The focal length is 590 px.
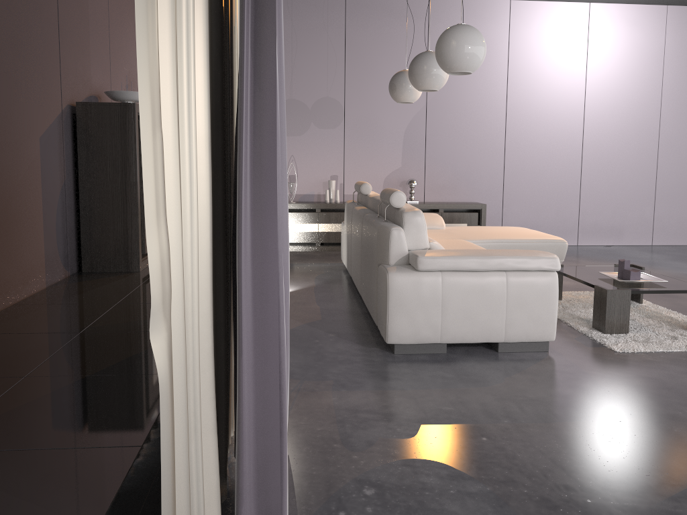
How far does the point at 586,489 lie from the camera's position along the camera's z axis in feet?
6.08

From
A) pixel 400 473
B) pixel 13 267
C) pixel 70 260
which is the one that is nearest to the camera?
pixel 400 473

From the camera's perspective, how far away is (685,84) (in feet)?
24.5

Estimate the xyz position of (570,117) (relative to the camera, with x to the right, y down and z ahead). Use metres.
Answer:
(2.83, -1.38, 7.40)

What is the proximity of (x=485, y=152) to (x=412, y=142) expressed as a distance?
0.92 m

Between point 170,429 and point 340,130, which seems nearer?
point 170,429

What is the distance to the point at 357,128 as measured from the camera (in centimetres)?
719

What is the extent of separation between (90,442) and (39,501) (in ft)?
0.86

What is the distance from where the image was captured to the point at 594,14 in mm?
7281

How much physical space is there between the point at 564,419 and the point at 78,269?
303 cm

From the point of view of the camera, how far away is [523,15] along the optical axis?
721cm

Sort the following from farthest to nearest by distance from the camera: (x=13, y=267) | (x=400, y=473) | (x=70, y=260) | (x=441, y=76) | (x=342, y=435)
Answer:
(x=441, y=76) > (x=70, y=260) > (x=13, y=267) > (x=342, y=435) > (x=400, y=473)

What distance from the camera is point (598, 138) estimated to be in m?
7.46

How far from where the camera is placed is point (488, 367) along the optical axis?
297 centimetres

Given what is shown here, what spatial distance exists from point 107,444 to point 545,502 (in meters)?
1.26

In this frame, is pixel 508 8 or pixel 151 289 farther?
pixel 508 8

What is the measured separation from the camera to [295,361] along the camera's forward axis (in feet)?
9.93

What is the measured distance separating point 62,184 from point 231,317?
209 centimetres

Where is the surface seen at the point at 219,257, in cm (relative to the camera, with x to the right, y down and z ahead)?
(-35, 8, 165)

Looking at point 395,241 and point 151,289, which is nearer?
point 151,289

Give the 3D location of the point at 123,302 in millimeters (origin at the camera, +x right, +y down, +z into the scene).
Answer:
(-1110, 374, 3003)

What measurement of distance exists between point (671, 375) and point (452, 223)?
4177 mm

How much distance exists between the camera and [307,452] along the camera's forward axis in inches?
81.8
